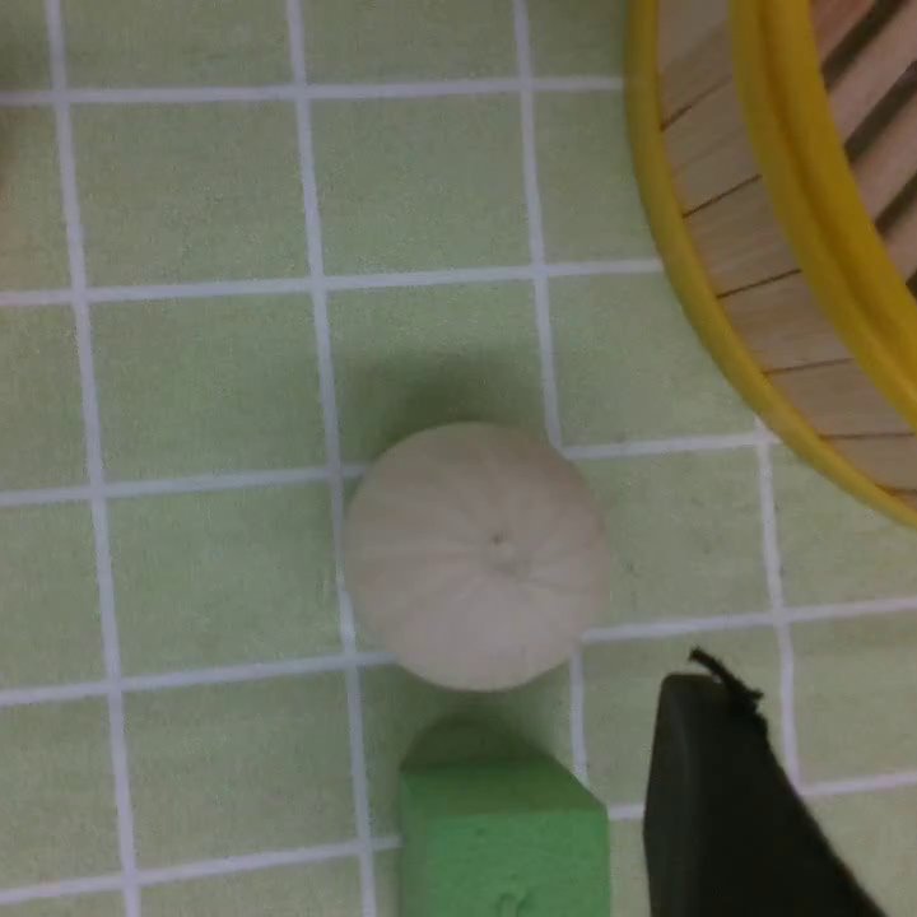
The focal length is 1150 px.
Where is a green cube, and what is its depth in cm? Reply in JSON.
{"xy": [507, 857], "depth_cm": 21.4}
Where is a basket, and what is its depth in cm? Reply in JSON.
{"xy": [915, 157], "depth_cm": 23.7}
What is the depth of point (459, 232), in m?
0.25
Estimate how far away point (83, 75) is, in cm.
24.0
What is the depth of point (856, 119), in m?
0.24
